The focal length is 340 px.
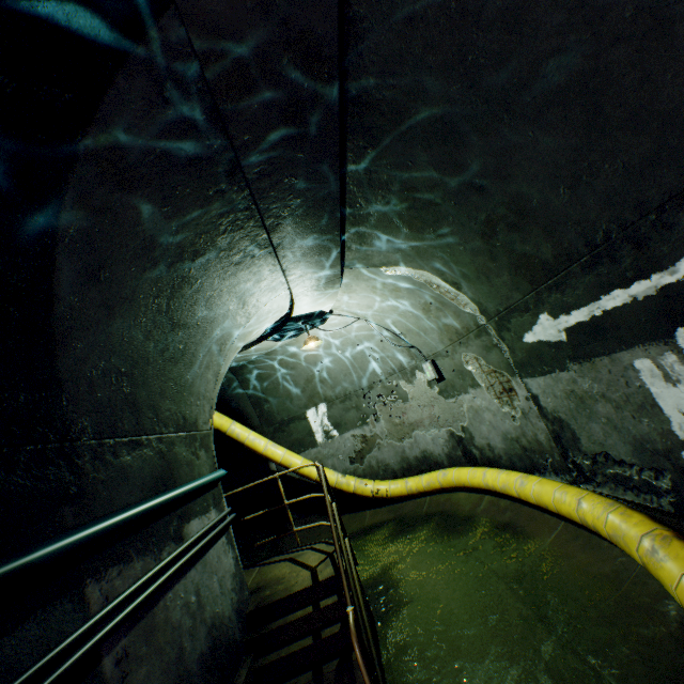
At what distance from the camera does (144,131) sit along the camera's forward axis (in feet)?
6.82

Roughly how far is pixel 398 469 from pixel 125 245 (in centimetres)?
784

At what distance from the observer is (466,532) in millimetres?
5898

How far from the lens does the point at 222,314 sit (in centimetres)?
437

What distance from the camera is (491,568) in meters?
4.70

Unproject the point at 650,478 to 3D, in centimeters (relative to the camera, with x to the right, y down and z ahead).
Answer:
(309, 136, 342)

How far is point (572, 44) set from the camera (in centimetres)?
198

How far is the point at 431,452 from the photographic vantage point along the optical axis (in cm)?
799

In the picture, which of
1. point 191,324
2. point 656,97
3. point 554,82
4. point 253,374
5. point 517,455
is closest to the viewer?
point 656,97

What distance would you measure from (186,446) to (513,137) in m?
4.46

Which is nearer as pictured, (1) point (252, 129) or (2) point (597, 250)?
(1) point (252, 129)

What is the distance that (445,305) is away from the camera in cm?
570

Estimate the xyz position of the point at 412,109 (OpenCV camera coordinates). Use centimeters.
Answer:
(54, -179, 264)

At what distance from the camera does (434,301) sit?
19.1 ft

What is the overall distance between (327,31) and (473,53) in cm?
96

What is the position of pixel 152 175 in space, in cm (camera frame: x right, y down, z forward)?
(-129, -113, 232)

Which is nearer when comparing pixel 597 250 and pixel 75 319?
pixel 75 319

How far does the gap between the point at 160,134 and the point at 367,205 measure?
7.25 ft

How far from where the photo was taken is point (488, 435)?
646cm

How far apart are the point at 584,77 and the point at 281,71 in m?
1.85

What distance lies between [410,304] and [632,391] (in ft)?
11.8

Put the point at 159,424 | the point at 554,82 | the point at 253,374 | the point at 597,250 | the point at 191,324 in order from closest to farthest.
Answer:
1. the point at 554,82
2. the point at 597,250
3. the point at 159,424
4. the point at 191,324
5. the point at 253,374

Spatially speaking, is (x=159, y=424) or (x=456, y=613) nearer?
(x=159, y=424)
